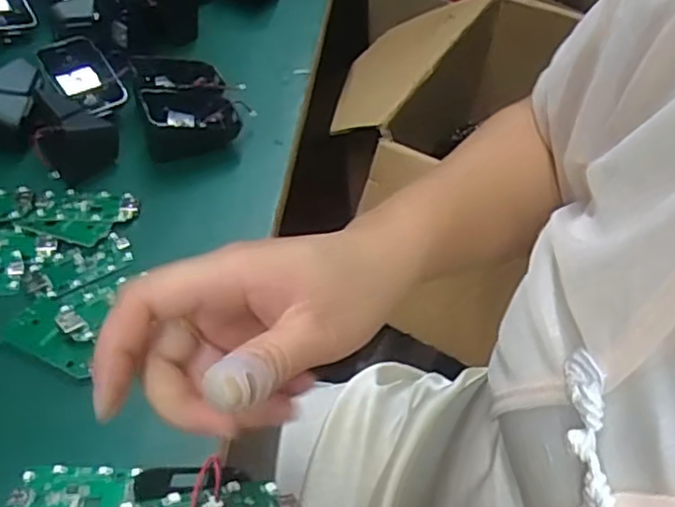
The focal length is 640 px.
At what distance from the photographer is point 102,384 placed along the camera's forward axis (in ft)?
0.739

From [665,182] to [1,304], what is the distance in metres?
0.348

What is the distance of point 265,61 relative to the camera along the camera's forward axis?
57.0cm

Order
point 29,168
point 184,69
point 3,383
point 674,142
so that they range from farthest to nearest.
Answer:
point 184,69
point 29,168
point 3,383
point 674,142

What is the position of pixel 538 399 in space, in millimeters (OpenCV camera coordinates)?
(78, 57, 249)

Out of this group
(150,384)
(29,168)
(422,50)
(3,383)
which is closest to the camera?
(150,384)

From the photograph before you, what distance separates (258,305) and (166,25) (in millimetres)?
422

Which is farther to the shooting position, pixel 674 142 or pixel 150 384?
pixel 150 384

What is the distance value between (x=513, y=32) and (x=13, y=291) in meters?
0.769

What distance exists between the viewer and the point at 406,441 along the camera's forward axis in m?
0.463

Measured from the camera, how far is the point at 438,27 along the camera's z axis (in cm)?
82.7

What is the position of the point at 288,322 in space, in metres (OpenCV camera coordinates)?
(-0.018, 0.025, 0.238)

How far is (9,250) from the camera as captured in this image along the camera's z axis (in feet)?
1.300

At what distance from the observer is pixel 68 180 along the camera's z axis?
1.467 ft

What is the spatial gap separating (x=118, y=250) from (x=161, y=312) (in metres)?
0.189

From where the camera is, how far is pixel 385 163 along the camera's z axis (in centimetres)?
65.0

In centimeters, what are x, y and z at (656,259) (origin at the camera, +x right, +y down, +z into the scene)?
(9.8, 0.2, 19.6)

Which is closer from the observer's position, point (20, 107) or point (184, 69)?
point (20, 107)

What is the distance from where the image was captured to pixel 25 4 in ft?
1.875

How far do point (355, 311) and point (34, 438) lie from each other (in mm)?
191

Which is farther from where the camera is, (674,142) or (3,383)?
(3,383)

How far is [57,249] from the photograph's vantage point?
1.321ft

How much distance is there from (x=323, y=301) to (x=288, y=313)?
0.014 m
